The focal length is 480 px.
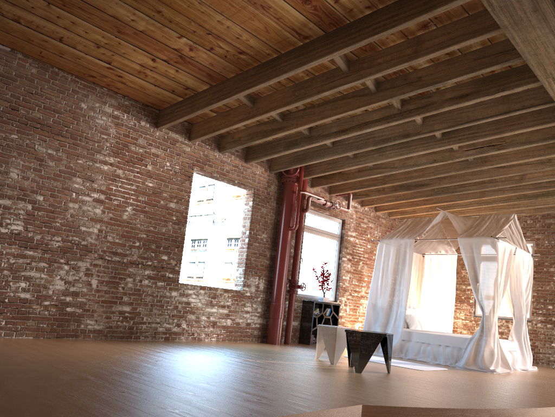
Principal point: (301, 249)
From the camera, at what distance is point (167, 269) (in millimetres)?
7201

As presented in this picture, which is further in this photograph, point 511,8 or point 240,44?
point 240,44

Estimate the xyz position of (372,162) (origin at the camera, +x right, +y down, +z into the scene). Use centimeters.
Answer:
(118, -145, 798)

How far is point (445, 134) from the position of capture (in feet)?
23.4

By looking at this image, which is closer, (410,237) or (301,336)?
(410,237)

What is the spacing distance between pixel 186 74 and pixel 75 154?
1787mm

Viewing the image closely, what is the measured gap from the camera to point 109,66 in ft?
19.4

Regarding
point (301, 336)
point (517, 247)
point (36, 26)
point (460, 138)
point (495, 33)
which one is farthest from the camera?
point (301, 336)

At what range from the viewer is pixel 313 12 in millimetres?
4652

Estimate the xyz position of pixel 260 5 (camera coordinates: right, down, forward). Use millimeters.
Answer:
(-398, -2349, 4595)

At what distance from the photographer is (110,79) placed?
6.25m

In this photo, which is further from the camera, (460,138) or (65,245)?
(460,138)

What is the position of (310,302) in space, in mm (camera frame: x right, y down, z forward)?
(179, 1015, 9302)

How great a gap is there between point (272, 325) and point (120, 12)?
540 cm

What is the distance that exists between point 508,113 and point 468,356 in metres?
3.66

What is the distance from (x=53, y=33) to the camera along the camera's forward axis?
5283 mm

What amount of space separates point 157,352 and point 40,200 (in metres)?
2.39

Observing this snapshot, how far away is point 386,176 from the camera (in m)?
9.16

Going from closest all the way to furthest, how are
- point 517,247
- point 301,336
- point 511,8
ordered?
point 511,8
point 517,247
point 301,336

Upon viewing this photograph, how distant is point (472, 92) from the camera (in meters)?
5.68

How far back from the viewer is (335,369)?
578 centimetres

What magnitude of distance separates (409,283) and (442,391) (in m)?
3.77

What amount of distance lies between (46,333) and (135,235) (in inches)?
67.9
